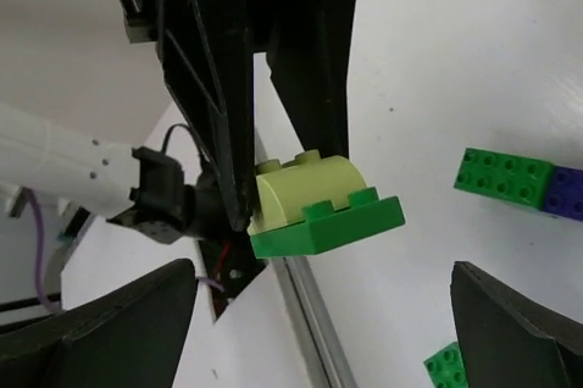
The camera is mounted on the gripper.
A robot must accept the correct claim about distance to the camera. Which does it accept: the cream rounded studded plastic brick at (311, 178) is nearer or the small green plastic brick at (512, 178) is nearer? the cream rounded studded plastic brick is nearer
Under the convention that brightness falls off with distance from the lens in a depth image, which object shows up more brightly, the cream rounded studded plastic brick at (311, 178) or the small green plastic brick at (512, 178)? the cream rounded studded plastic brick
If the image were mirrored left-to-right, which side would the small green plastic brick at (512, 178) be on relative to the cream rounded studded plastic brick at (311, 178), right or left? left
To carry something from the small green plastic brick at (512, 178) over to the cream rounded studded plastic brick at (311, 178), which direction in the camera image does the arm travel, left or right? left
